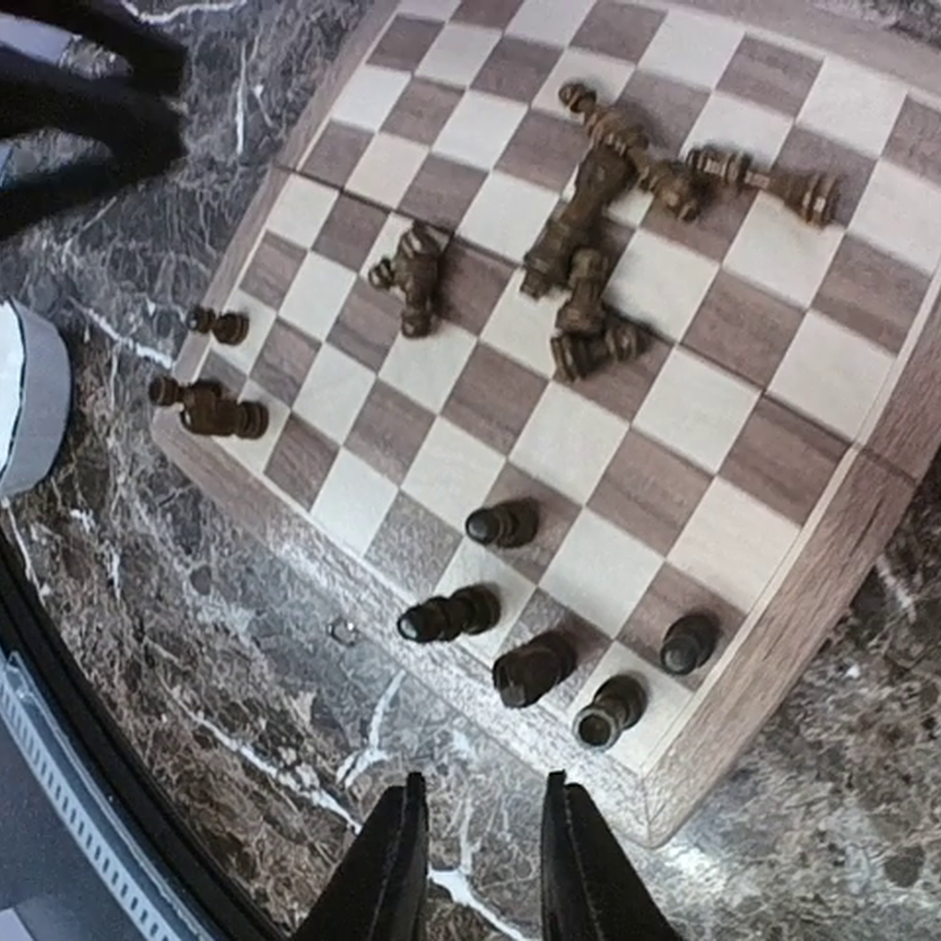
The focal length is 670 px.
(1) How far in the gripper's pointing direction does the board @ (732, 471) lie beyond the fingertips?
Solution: 11.0 cm
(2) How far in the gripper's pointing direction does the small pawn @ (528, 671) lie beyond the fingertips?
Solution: 7.7 cm
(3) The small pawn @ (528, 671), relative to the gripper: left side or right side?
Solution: Right
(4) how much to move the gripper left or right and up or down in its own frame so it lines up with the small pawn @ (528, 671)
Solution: 1.2 cm to the right and 4.0 cm down
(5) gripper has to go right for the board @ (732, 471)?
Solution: Yes
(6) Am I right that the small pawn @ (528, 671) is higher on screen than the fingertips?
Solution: Yes
